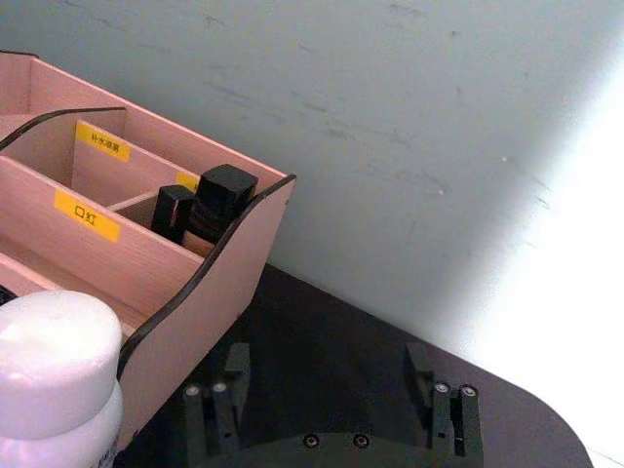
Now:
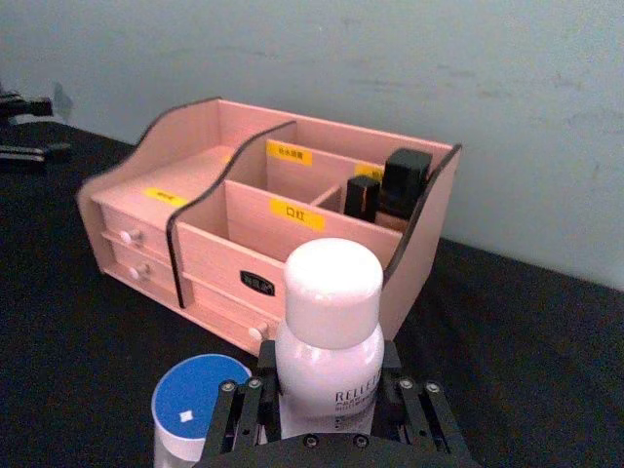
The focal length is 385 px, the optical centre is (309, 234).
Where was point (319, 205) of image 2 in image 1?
[120, 210]
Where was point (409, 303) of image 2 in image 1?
[214, 335]
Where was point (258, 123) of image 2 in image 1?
[80, 99]
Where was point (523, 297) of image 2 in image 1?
[334, 338]
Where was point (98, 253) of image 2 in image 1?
out of view
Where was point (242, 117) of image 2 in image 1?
[61, 87]
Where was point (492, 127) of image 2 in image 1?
[334, 166]
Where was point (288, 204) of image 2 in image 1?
[78, 201]
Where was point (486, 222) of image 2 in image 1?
[316, 257]
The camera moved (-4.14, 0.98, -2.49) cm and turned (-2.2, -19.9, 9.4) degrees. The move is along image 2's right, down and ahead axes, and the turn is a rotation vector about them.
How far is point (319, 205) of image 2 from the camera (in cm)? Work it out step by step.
Same point in image 1: (120, 210)
Lens distortion: small
Corrected for the turn = (120, 210) rotated by (2.2, 19.9, -9.4) degrees = (264, 216)
Disparity in x = 264 - 319 = -55 px
Pixels from centre = 264 - 309 = -45 px
Depth = (focal length × move right - pixels from centre × move ahead) / disparity = (385 × (-4.14) - (-45) × (-2.49)) / (-55) = (-1593.9 - 112.05) / (-55) = -1705.95 / (-55) = 31.0 cm
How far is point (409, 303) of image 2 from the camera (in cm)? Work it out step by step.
Same point in image 1: (214, 335)
Lens distortion: small
Corrected for the turn = (214, 335) rotated by (2.2, 19.9, -9.4) degrees = (365, 321)
Disparity in x = 365 - 409 = -44 px
Pixels from centre = 365 - 309 = 56 px
Depth = (focal length × move right - pixels from centre × move ahead) / disparity = (385 × (-4.14) - 56 × (-2.49)) / (-44) = (-1593.9 - (-139.44)) / (-44) = -1454.46 / (-44) = 33.1 cm
